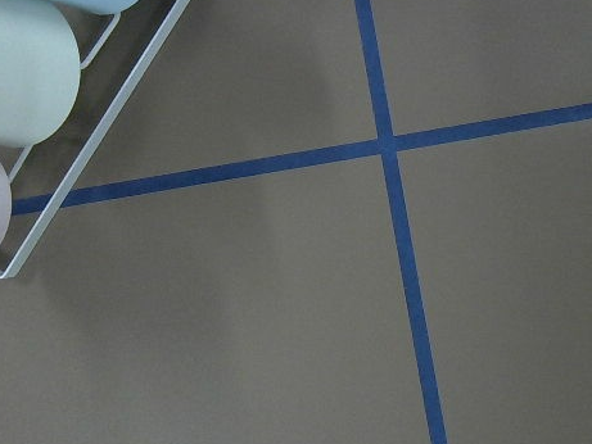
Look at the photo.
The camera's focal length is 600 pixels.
In the real scene, the spot at <352, 44> and the spot at <547, 117> are separated by 133 millimetres, point to point.
The spot at <547, 117> is at a depth of 369 millimetres.
The range from the camera to the spot at <8, 438> is 387 millimetres.
The camera depth at the spot at <376, 273> is 374 millimetres.
Going straight from the spot at <8, 438> to the spot at <5, 384> covers 33 millimetres.
